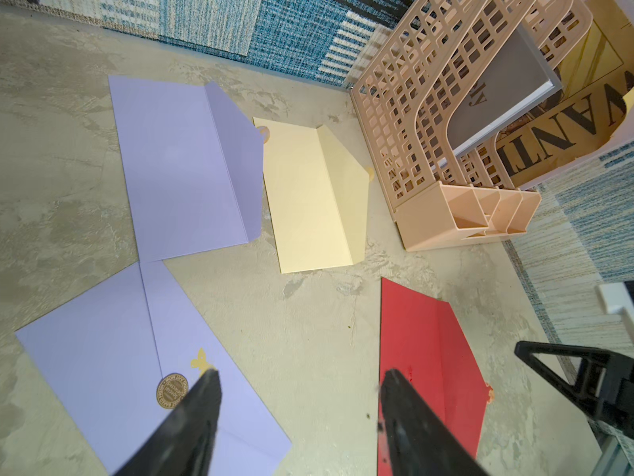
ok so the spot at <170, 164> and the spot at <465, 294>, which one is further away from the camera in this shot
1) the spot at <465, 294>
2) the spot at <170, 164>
1)
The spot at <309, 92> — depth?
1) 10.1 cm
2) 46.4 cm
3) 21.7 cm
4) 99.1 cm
2)
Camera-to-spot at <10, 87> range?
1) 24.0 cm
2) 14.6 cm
1)
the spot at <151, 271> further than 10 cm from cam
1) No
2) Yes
2)
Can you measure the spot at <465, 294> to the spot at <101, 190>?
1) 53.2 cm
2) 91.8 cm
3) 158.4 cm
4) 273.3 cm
1)
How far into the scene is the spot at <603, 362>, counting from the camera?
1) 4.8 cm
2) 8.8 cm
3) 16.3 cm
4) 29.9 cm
4)
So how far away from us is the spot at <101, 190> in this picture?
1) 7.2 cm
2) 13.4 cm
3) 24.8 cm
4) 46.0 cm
3)
